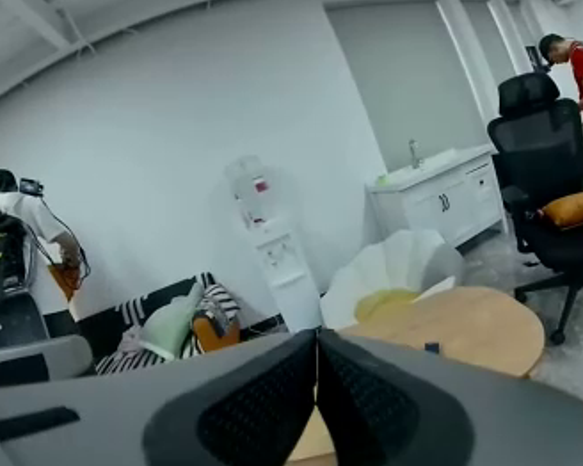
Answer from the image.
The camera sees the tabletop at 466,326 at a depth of seventy-one centimetres.
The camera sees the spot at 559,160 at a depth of ninety-three centimetres.
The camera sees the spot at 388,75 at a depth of two hundred thirteen centimetres.
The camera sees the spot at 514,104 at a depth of one hundred one centimetres.
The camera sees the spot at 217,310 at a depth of one hundred fifty-five centimetres.
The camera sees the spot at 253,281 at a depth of two hundred eight centimetres.
